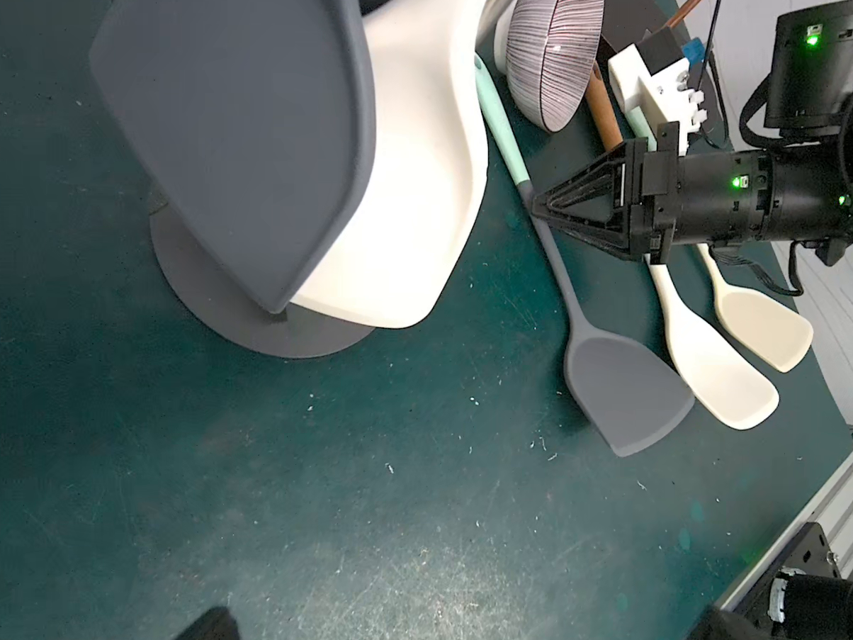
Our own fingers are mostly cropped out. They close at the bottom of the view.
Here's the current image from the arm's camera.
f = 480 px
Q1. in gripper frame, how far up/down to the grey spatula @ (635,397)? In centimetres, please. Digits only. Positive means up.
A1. -8.6

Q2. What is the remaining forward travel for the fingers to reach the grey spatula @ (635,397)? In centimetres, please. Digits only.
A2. 23.7

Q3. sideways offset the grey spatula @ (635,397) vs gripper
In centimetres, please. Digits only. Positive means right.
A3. 12.0

